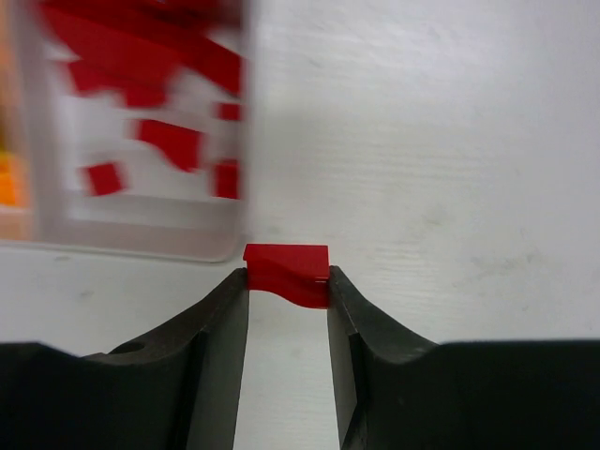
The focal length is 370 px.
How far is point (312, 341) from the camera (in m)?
0.239
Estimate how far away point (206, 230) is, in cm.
20.7
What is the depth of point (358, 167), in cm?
20.0
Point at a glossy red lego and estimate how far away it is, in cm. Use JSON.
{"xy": [292, 272], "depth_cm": 13.8}
